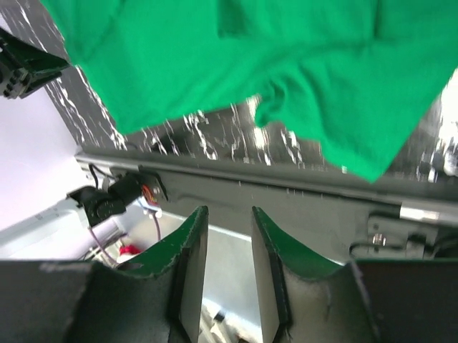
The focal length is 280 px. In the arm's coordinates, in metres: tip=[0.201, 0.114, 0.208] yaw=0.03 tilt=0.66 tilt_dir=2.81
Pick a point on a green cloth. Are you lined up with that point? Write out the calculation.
Green cloth: pixel (351, 71)
Spot straight below the gripper: (345, 96)
Gap right in the picture ≈ 0.000 m
Gap up in the picture ≈ 0.024 m
Picture right, in the arm's axes = (cos(yaw), sin(yaw)) = (cos(0.03), sin(0.03)) = (1.000, 0.030)
Picture up, in the arm's axes = (-sin(yaw), cos(yaw)) = (-0.030, 1.000)
Move = gap right · picture right + gap up · picture up = 0.000 · (1.000, 0.030) + 0.024 · (-0.030, 1.000) = (-0.001, 0.024) m
New position = tip + move = (0.201, 0.114) + (-0.001, 0.024) = (0.200, 0.138) m
Length of the move = √((-0.001)² + 0.024²) = 0.024 m
Lined up (within 0.02 m)? 0.024 ≥ 0.02, so no
